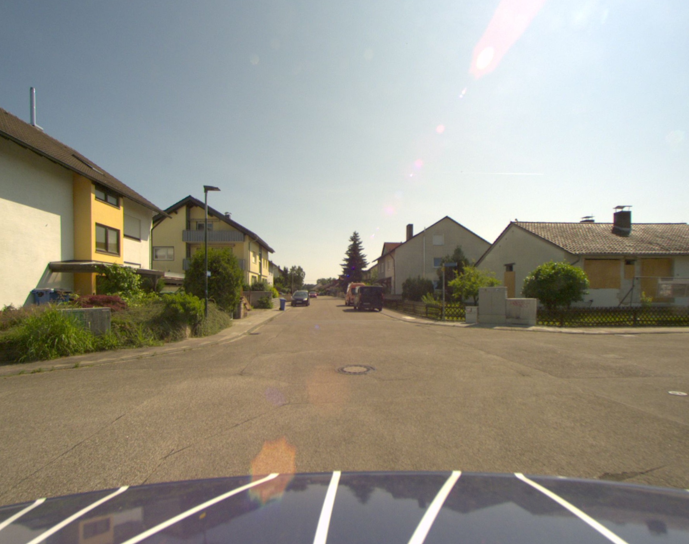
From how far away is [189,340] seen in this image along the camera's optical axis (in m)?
11.2

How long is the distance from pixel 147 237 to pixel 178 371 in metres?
18.6

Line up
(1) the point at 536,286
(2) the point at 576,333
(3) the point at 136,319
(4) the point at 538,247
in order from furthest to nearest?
(4) the point at 538,247, (1) the point at 536,286, (2) the point at 576,333, (3) the point at 136,319

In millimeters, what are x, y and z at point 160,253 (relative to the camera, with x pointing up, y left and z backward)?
(1722, 18203, -34838)

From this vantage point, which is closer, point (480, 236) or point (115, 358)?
point (115, 358)

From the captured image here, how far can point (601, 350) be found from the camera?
9.37 m

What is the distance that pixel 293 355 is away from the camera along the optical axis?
29.8 ft

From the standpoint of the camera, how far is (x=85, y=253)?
15.9 meters

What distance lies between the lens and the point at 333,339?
39.0 feet

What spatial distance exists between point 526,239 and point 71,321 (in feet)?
77.1

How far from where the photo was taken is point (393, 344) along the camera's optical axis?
10.6 m

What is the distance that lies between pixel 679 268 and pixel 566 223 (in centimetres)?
649

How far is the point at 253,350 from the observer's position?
9.85 m

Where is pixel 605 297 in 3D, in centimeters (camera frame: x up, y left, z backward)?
(-142, -1423, -1957)

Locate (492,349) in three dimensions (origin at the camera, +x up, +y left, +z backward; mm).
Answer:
(-2094, -3965, -9493)

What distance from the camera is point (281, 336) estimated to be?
12799mm

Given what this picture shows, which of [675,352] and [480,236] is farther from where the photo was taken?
[480,236]

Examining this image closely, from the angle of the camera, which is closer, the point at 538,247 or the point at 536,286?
the point at 536,286

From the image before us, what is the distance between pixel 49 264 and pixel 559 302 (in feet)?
73.8

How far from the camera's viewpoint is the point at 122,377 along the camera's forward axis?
22.8 feet

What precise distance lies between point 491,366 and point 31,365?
1016 cm

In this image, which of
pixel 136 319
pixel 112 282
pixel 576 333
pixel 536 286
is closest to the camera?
pixel 136 319

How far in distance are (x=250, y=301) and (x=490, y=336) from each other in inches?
890
